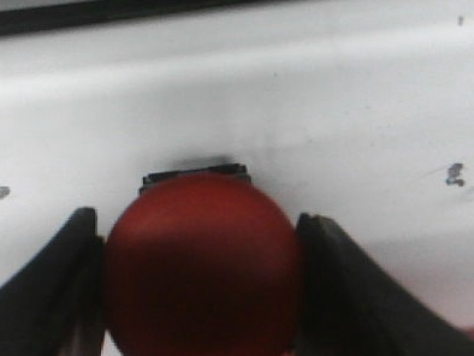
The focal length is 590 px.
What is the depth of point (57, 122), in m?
0.196
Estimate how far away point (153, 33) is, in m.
0.197
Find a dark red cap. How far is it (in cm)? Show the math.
Position in the image: (199, 282)
Edges: (104, 278), (300, 278)
Size in pixels = 300 − 104 = 196 px
True size ≈ 3.5 cm
Depth = focal length × true size / size in pixels = 590 × 3.5 / 196 = 10.5 cm
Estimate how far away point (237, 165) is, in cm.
19.3
